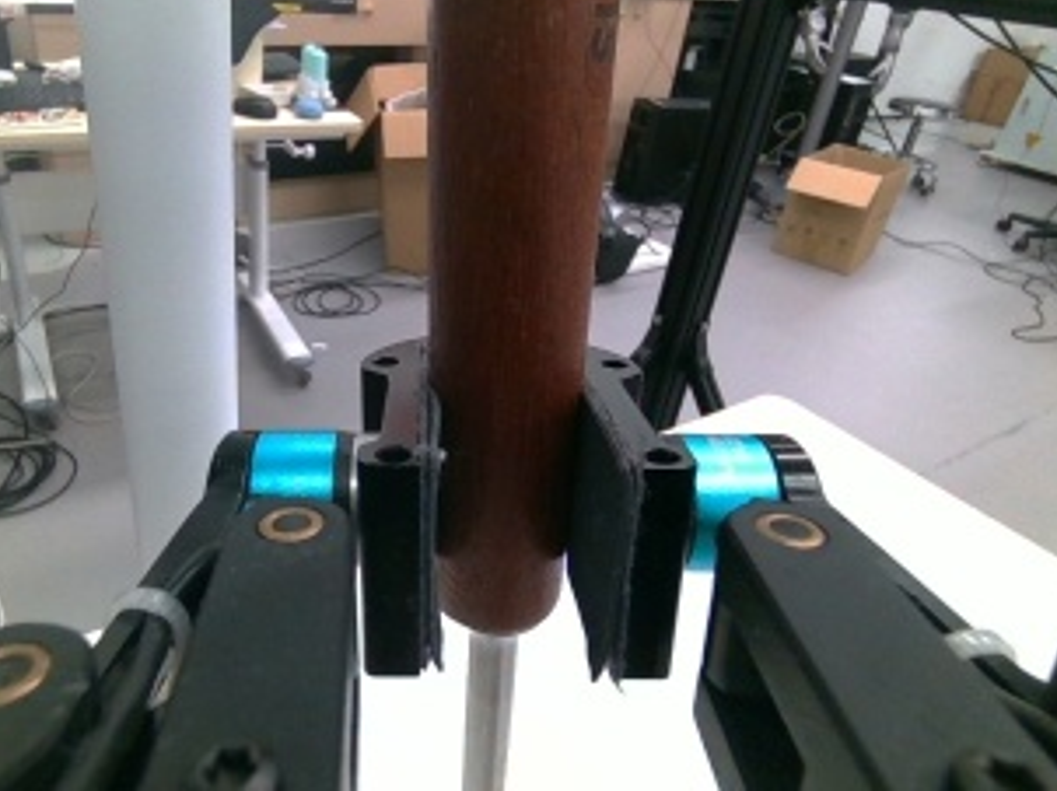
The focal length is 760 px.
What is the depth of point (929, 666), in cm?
5.4
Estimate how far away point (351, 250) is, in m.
2.575
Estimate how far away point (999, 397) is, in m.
2.137
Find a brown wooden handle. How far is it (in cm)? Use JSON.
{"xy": [526, 8], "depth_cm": 7.4}
